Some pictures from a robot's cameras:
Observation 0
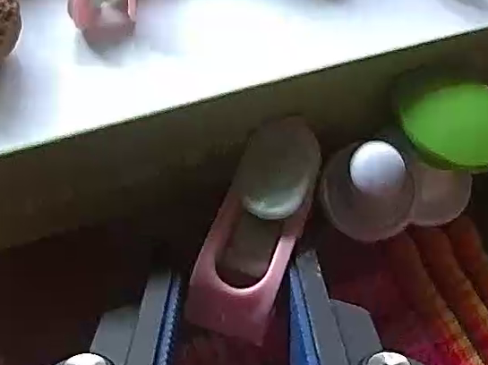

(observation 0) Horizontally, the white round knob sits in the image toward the right.
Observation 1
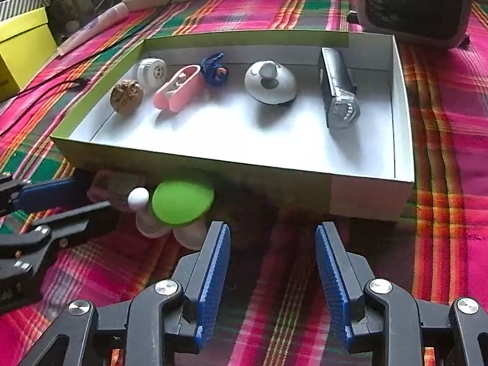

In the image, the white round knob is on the left.
